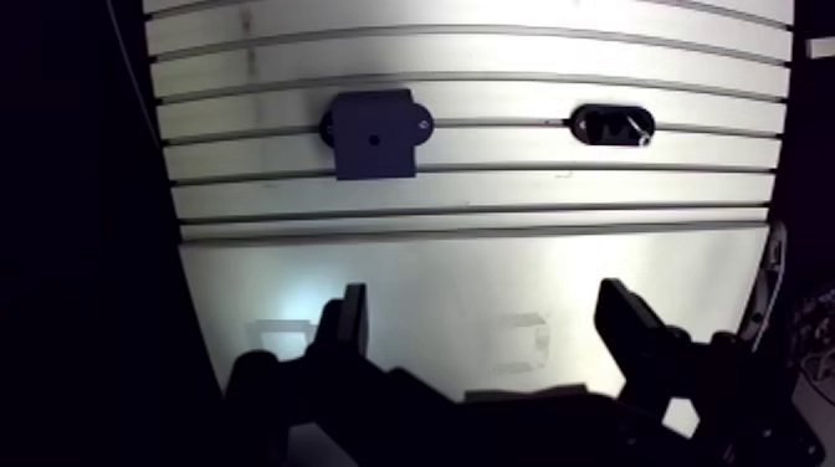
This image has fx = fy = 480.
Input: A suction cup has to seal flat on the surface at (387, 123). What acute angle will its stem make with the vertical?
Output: 2 degrees
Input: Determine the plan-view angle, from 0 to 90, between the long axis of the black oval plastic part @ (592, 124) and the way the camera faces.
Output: 89 degrees
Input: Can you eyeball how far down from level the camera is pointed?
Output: 68 degrees
